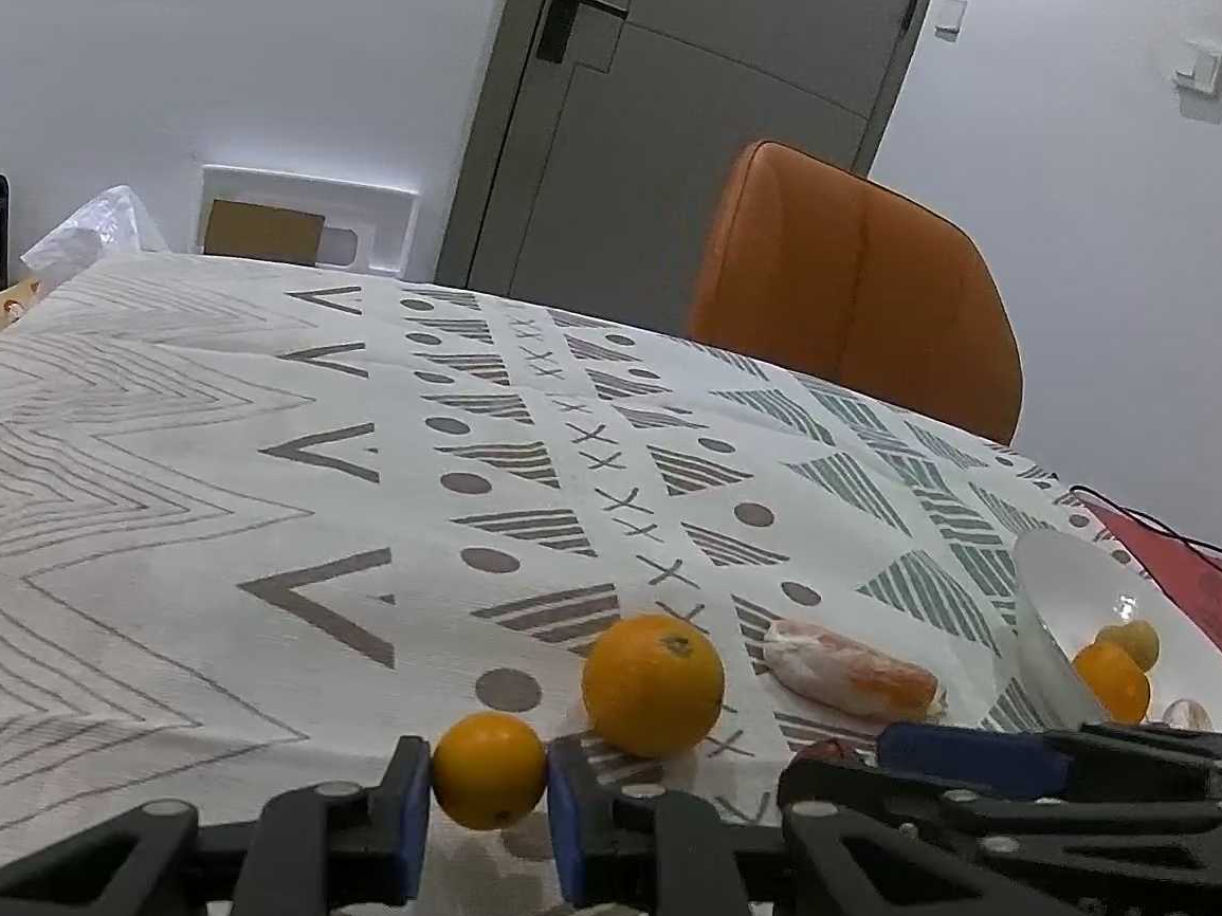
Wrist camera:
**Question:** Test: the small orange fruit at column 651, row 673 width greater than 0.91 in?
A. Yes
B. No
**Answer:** A.

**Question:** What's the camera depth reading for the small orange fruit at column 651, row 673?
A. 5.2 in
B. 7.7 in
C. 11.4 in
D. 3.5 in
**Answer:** B.

